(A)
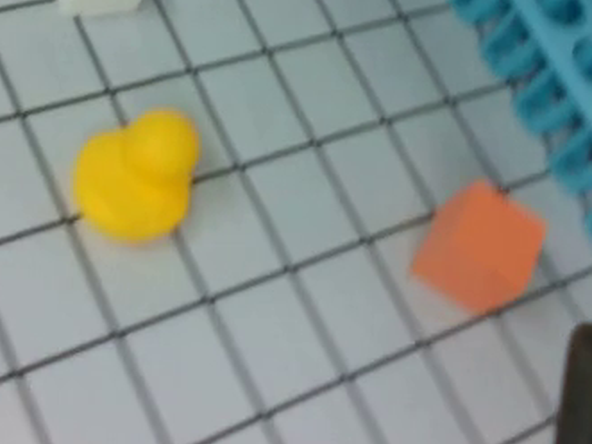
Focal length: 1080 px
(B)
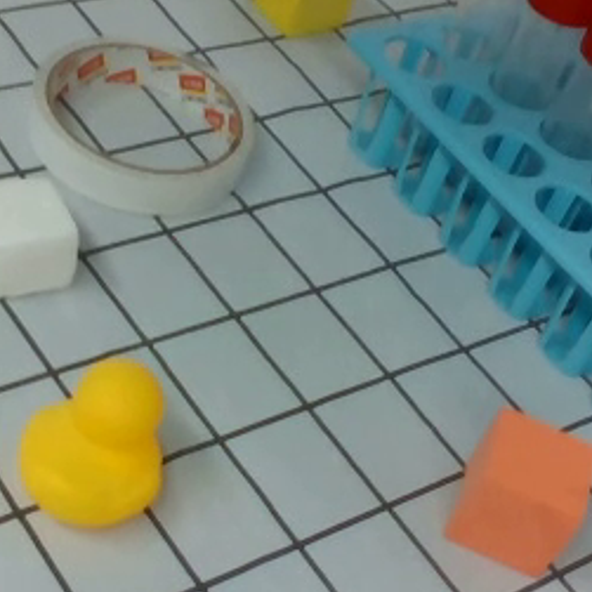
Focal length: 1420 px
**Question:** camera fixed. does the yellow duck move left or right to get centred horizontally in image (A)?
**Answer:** Right

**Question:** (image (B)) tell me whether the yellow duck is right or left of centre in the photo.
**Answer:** Left

